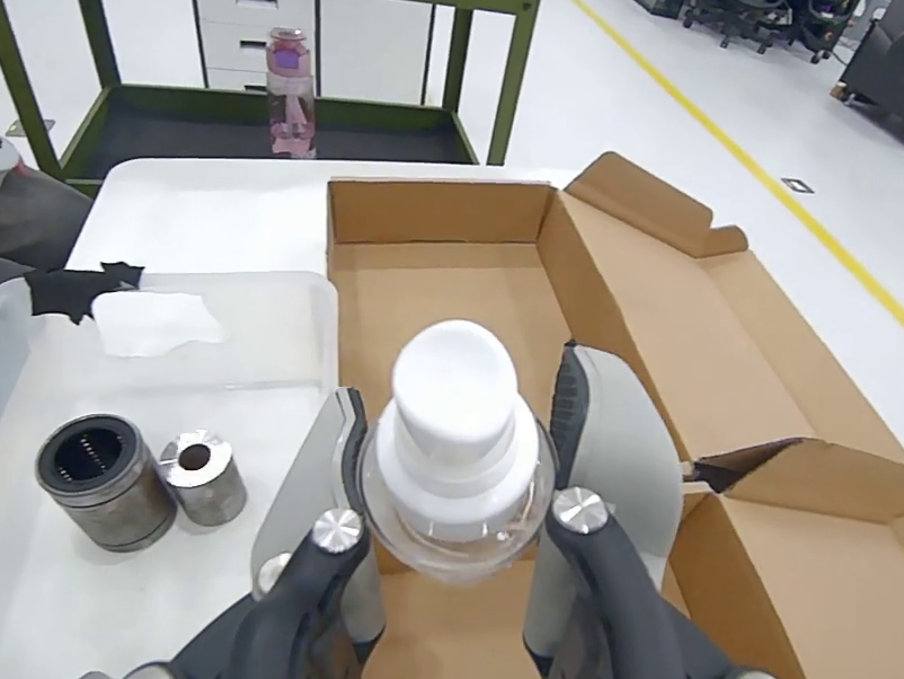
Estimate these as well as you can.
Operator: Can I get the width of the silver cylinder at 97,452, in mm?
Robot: 52 mm.
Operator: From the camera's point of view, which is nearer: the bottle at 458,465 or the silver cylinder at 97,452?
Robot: The bottle.
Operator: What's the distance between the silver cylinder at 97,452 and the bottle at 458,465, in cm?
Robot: 31.0 cm.
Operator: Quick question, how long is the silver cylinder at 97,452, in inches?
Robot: 3.2 in.
